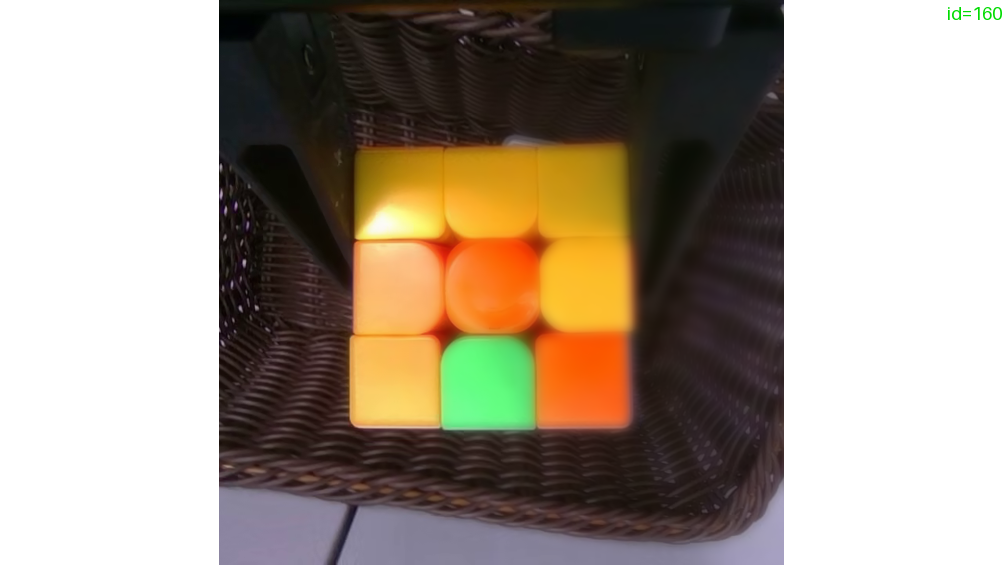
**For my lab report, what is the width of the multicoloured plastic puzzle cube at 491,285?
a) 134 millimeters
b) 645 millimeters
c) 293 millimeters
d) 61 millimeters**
d)

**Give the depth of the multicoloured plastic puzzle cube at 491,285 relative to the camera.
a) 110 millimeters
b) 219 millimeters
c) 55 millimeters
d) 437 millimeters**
a)

